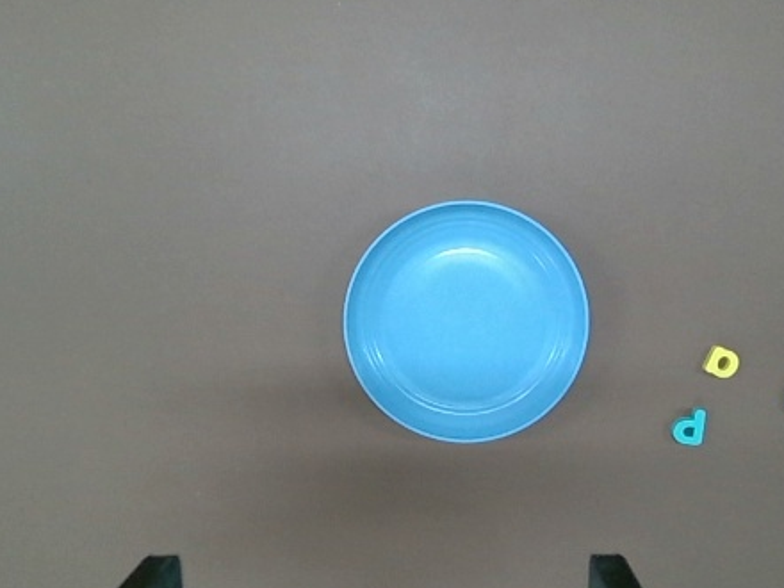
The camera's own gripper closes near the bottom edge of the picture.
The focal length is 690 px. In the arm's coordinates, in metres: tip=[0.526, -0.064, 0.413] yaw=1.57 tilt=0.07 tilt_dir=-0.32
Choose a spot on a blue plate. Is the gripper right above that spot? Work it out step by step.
Blue plate: at (467, 302)
Going straight down, the gripper lands at: (430, 306)
Error right in the image ~ 0.031 m
Error up in the image ~ 0.002 m
Image right, in the arm's axes = (cos(yaw), sin(yaw)) = (cos(1.57), sin(1.57)) = (0.001, 1.000)
Image up, in the arm's axes = (-sin(yaw), cos(yaw)) = (-1.000, 0.001)
Move = error right * image right + error up * image up = 0.031 * (0.001, 1.000) + 0.002 * (-1.000, 0.001) = (-0.002, 0.031) m
Target = tip + move = (0.526, -0.064) + (-0.002, 0.031) = (0.524, -0.033) m
Length of the move = sqrt((-0.002)**2 + 0.031**2) = 0.031 m
Lined up (within 0.02 m)? 0.031 >= 0.02, so no
